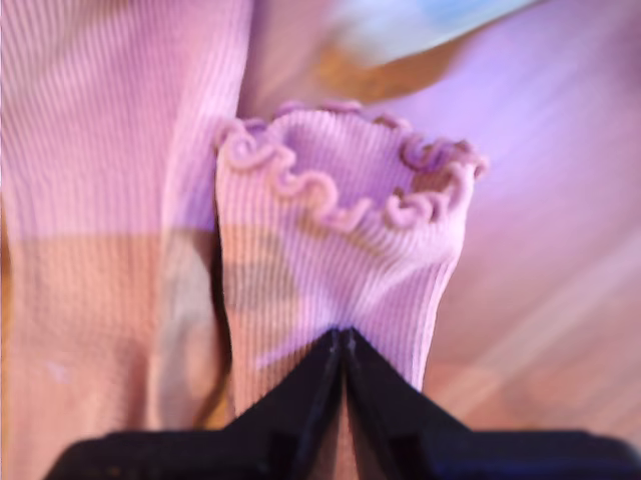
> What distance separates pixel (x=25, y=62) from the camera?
11.5 centimetres
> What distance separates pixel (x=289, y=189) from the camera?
10.0 centimetres
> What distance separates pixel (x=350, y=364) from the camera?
11.0 centimetres
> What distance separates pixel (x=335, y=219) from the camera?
10.2 centimetres
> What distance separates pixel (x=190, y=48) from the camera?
11.3 centimetres
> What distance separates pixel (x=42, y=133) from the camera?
11.8 centimetres
